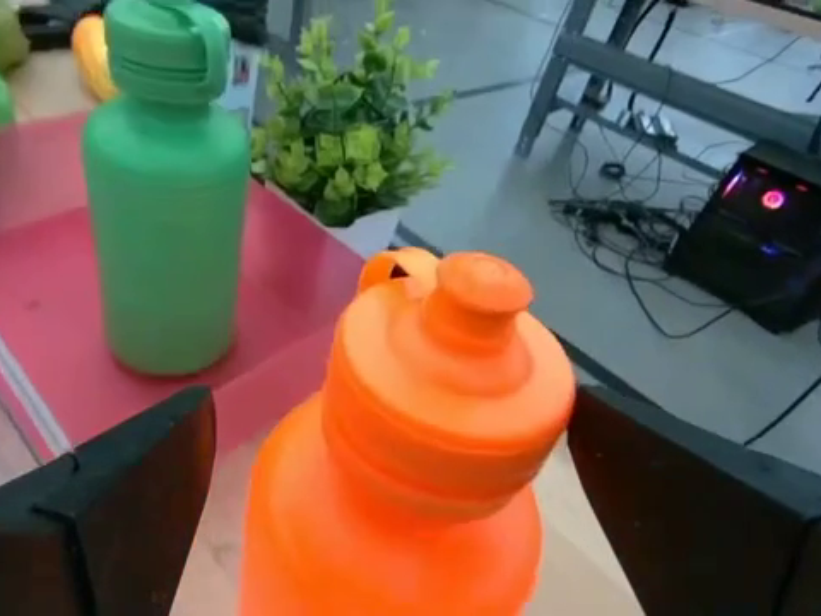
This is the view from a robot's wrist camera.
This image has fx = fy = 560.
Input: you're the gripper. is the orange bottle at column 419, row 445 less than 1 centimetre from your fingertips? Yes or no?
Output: No.
